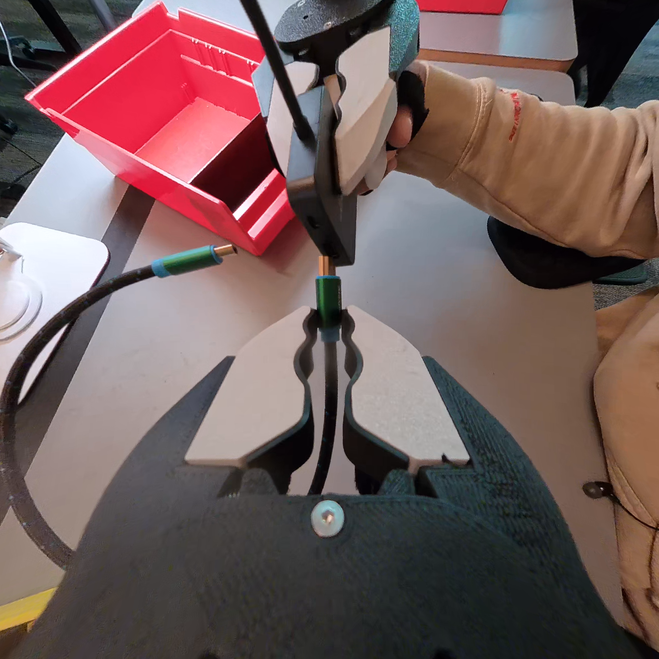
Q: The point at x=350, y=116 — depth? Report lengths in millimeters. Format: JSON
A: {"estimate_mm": 126}
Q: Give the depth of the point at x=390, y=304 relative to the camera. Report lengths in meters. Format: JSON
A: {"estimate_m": 0.324}
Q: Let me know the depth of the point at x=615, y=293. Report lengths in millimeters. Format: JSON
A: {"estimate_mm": 562}
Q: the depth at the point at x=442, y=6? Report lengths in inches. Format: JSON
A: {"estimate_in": 18.5}
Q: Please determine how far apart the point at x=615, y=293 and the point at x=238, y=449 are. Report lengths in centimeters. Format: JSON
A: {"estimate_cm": 78.8}
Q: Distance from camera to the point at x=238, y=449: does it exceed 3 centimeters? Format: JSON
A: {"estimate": true}
